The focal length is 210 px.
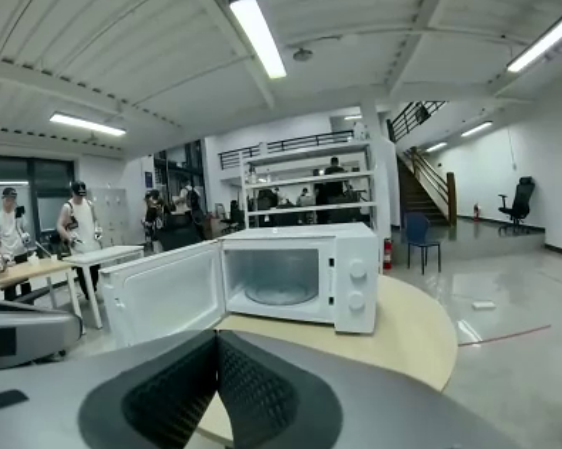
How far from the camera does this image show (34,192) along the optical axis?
224.9 cm

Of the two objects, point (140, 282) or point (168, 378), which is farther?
point (140, 282)

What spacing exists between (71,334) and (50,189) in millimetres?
4875

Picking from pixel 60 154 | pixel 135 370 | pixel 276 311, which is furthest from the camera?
pixel 60 154

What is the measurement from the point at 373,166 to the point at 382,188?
0.346 m

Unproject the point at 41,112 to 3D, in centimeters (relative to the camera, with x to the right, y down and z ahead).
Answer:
(-328.8, -169.4, 163.0)

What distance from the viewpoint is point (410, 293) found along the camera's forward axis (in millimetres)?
748

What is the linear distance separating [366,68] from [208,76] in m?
2.243

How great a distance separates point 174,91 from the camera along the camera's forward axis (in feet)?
8.150

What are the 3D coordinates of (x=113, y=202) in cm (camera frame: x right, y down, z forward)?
(-333.1, -45.9, 343.6)

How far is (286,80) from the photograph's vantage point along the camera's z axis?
9.386 ft

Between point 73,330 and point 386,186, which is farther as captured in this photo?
point 386,186

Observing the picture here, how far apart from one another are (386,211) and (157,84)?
374.8cm

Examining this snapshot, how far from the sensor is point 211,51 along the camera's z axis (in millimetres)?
1922

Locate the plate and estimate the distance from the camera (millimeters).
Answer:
(282, 293), 718 millimeters

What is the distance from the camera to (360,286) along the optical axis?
506 millimetres

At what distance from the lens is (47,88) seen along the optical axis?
117.8 cm

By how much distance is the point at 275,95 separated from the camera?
3.283 metres
